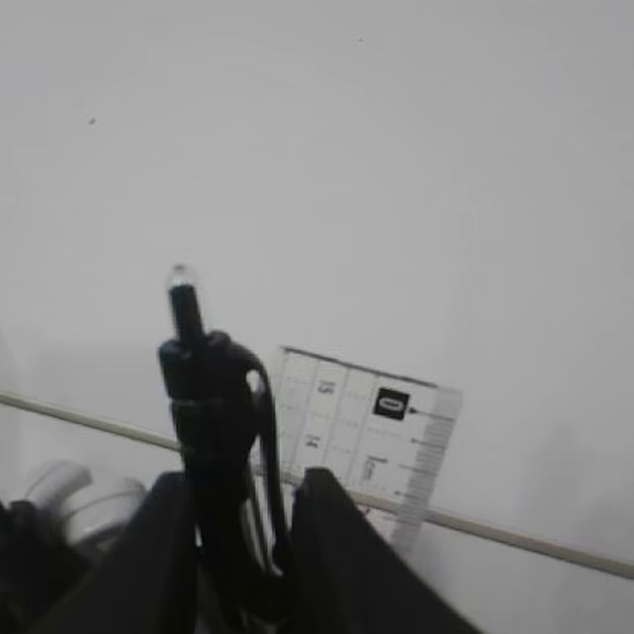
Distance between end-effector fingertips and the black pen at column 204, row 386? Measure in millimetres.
24 mm from the fingertips.
